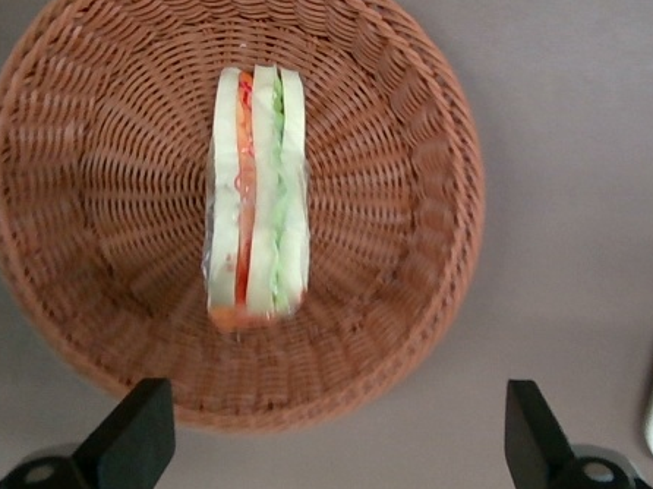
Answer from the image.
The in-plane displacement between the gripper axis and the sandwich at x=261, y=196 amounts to 5 cm to the left and 3 cm up.
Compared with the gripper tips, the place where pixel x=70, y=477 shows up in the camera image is lower.
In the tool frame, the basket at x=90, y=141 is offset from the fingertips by 18 cm to the left, 6 cm up and 22 cm forward.
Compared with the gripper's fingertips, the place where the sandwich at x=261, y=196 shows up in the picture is higher.
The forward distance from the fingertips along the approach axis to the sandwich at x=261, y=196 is 14 cm.
